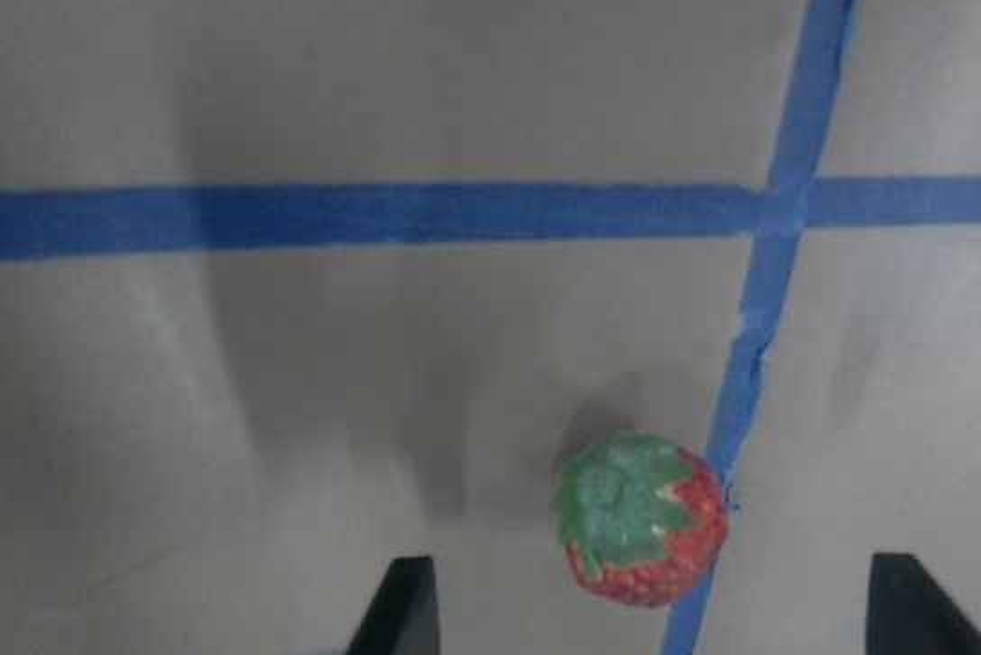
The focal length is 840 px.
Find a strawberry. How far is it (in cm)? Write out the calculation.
Pixel: (639, 504)
Edge pixels: (561, 482), (712, 558)
Apparent size = sqrt((712 - 561)^2 + (558 - 482)^2) = 169 px
Real size ≈ 3.0 cm
Depth = focal length * real size / apparent size = 840 * 3.0 / 169 = 14.9 cm
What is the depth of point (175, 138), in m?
0.113
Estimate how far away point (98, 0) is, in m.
0.102
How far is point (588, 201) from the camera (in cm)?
13.8
